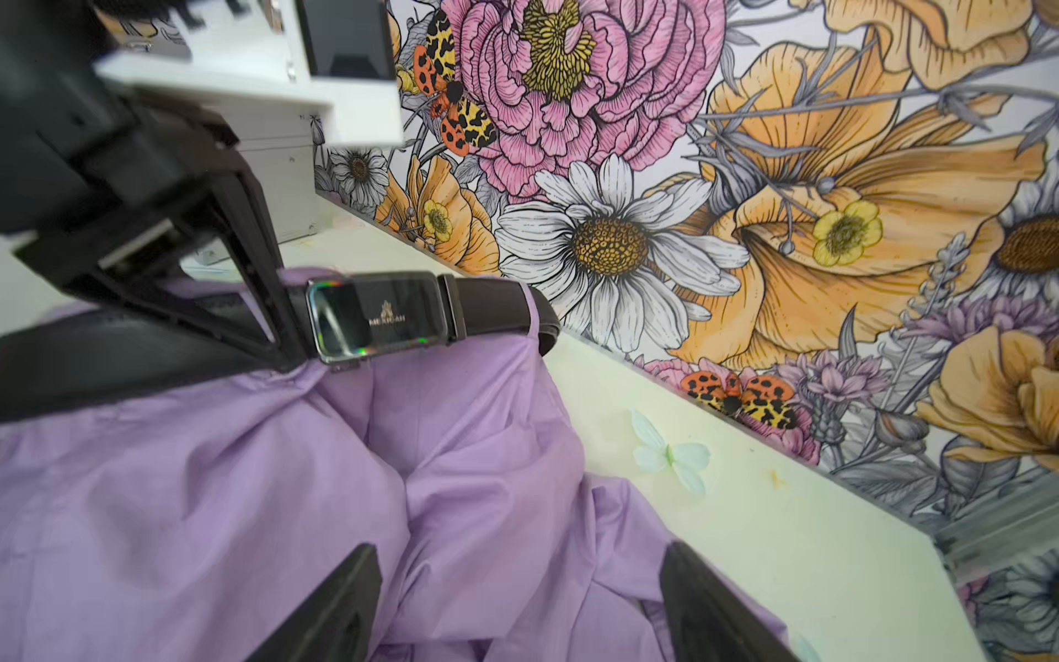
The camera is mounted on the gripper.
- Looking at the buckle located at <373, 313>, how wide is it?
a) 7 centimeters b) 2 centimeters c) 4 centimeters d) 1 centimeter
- c
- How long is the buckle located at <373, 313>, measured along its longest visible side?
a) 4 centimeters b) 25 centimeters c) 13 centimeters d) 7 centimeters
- d
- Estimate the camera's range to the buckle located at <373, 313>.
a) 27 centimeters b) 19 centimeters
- b
